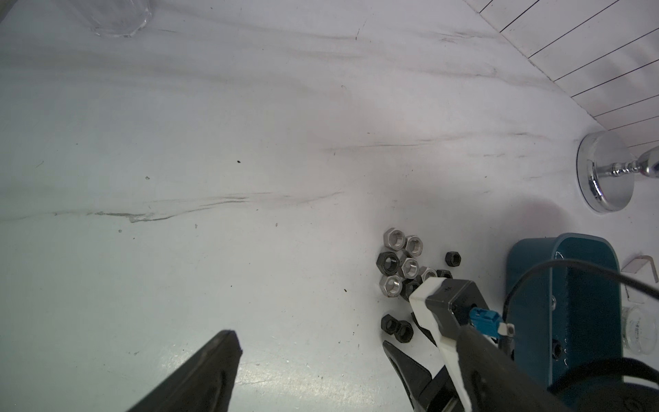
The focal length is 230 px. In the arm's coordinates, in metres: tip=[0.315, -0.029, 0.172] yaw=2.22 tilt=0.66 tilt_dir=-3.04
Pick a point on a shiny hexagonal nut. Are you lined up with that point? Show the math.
Shiny hexagonal nut: pixel (394, 236)
Spot straight below the gripper: (282, 272)
Offset right in the picture ≈ 0.133 m
Offset up in the picture ≈ 0.032 m
Picture right, in the arm's axes = (cos(yaw), sin(yaw)) = (cos(2.22), sin(2.22)) = (-0.605, 0.797)
Picture up, in the arm's axes = (-sin(yaw), cos(yaw)) = (-0.797, -0.605)
Move = offset right * picture right + offset up * picture up = 0.133 * (-0.605, 0.797) + 0.032 * (-0.797, -0.605) = (-0.106, 0.087) m
Target = tip + move = (0.315, -0.029) + (-0.106, 0.087) = (0.209, 0.058) m
Length of the move = sqrt((-0.106)^2 + 0.087^2) = 0.137 m
Lined up (within 0.02 m)? 0.137 >= 0.02, so no
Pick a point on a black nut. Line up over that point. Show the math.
Black nut: pixel (454, 259)
Spot straight below the gripper: (282, 272)
Offset right in the picture ≈ 0.228 m
Offset up in the picture ≈ 0.001 m
Picture right, in the arm's axes = (cos(yaw), sin(yaw)) = (cos(2.22), sin(2.22)) = (-0.605, 0.797)
Picture up, in the arm's axes = (-sin(yaw), cos(yaw)) = (-0.797, -0.605)
Move = offset right * picture right + offset up * picture up = 0.228 * (-0.605, 0.797) + 0.001 * (-0.797, -0.605) = (-0.139, 0.181) m
Target = tip + move = (0.315, -0.029) + (-0.139, 0.181) = (0.176, 0.152) m
Length of the move = sqrt((-0.139)^2 + 0.181^2) = 0.228 m
Lined up before moving (within 0.02 m)? 0.228 >= 0.02, so no
